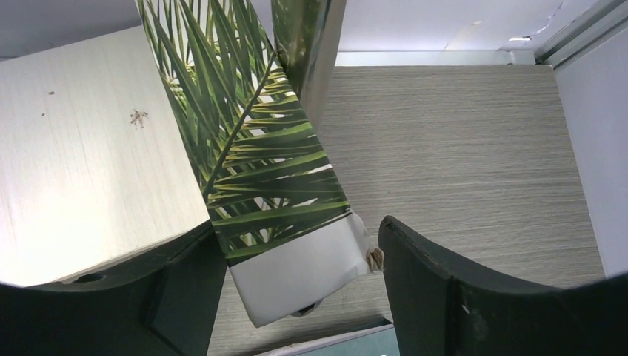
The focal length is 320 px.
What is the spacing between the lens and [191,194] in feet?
0.865

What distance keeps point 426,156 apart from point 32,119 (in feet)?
1.236

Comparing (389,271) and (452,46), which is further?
(452,46)

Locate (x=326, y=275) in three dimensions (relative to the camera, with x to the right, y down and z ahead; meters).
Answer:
(0.005, 0.027, 0.092)

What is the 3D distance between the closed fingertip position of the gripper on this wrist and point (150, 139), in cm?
18.8

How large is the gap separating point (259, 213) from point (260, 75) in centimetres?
4.6

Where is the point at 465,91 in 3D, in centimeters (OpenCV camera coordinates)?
(18.6, -10.8, 38.2)

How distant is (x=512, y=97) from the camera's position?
0.386 meters

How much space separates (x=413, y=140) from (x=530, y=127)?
148 millimetres

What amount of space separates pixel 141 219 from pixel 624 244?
19.00 inches

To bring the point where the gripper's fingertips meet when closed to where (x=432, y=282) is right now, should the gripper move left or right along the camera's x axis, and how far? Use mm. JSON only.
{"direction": "right", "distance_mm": 36}

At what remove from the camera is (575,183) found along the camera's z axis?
367mm

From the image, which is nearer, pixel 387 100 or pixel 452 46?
pixel 387 100

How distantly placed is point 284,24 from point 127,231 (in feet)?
0.738

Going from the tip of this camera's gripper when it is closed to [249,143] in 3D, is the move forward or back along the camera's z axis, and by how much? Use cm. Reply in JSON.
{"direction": "back", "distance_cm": 4.8}

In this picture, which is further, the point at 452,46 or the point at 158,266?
the point at 452,46

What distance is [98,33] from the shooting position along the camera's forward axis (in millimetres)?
330

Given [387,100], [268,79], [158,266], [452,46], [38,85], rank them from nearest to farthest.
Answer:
[158,266] < [268,79] < [38,85] < [387,100] < [452,46]

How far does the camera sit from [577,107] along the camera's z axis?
1.269 ft

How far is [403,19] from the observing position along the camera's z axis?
351mm

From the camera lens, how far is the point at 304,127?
103 millimetres

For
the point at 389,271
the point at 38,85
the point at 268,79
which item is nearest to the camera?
the point at 268,79

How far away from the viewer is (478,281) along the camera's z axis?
2.84 inches

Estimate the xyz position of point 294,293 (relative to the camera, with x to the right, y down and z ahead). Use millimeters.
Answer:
(-4, 32, 91)

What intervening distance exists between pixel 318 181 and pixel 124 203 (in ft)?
0.726

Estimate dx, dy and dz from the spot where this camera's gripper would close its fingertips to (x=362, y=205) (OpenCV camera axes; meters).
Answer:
(0.059, 0.006, 0.191)

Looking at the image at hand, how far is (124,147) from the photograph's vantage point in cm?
26.8
